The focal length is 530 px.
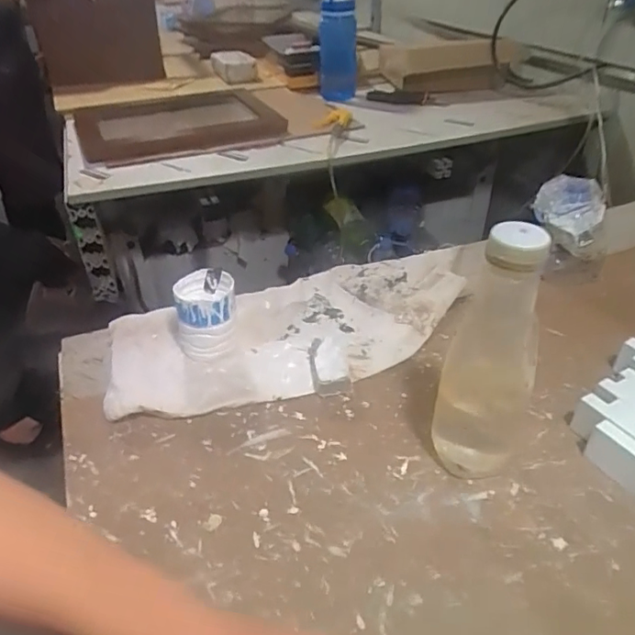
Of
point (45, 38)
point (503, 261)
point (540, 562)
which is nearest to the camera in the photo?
point (503, 261)

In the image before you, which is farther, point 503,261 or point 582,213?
point 582,213

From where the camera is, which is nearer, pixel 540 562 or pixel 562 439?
pixel 540 562

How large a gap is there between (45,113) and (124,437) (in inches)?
84.26

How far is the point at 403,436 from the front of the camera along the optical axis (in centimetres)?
51.1

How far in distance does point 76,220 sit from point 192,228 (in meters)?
0.458

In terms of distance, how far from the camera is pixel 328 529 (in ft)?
1.426

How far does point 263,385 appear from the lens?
56.7 centimetres

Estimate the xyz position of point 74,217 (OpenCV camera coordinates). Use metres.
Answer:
(-0.530, -0.217, 1.158)

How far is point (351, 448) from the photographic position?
0.503 meters

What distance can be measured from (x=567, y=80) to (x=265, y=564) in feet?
4.696

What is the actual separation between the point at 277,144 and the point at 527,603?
117.8 cm

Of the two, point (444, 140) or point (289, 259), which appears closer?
point (444, 140)

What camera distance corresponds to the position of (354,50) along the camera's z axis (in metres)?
2.057

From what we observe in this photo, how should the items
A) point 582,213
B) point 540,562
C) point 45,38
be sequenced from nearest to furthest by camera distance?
point 540,562 → point 582,213 → point 45,38

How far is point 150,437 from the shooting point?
1.697 feet

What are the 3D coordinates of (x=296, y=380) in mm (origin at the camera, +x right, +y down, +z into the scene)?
(-22, 68, 576)

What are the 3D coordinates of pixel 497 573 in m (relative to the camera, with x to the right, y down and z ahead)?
(0.137, 0.195, 0.404)

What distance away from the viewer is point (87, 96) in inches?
79.52

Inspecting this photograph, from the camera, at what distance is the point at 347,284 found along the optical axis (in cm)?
73.2

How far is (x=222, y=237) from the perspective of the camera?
1690mm

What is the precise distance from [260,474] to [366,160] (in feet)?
3.451

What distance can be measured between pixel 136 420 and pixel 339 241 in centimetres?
108.4
